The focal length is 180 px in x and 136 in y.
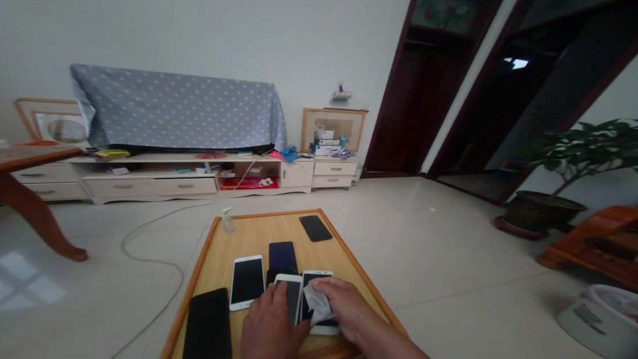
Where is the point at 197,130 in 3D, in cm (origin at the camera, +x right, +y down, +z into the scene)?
(-103.3, -55.0, 148.6)

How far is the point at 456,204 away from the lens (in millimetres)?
2174

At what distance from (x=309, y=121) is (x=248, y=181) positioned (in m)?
1.057

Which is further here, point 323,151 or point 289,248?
point 323,151

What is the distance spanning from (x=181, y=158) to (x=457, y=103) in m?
3.084

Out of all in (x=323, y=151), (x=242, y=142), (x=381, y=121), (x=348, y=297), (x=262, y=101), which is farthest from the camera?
(x=381, y=121)

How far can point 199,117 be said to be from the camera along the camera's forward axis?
142.8 centimetres

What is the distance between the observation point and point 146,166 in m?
1.480

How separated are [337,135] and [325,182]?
0.722 metres

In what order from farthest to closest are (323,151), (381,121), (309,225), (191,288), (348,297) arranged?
(381,121) → (323,151) → (309,225) → (191,288) → (348,297)

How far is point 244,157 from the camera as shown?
5.403ft

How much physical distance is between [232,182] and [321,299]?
1.792 meters

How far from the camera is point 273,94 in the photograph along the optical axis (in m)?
1.479

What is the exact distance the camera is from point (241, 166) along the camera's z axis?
1919 mm

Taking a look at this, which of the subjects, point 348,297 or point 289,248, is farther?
point 289,248

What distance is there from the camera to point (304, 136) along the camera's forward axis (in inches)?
77.75

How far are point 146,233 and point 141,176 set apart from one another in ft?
2.397

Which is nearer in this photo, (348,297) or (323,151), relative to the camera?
(348,297)

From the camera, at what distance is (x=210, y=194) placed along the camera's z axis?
1.648 meters

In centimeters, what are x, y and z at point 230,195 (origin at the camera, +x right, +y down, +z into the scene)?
(-86.2, 20.2, 169.7)

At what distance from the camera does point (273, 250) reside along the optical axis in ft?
1.775

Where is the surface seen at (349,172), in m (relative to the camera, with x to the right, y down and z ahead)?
(0.314, -0.100, 1.913)

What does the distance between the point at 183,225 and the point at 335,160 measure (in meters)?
1.496
